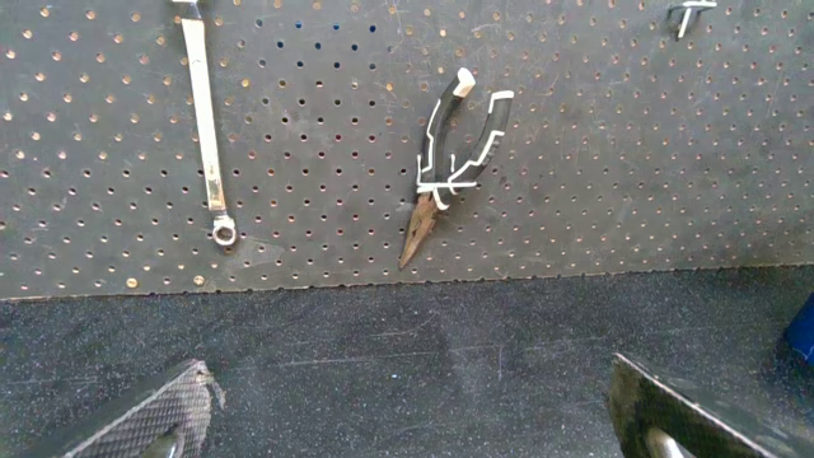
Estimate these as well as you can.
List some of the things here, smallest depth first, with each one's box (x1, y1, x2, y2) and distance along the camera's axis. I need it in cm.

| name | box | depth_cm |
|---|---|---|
| silver wrench | [172, 0, 237, 247] | 32.4 |
| black and white pliers | [399, 67, 514, 268] | 33.3 |

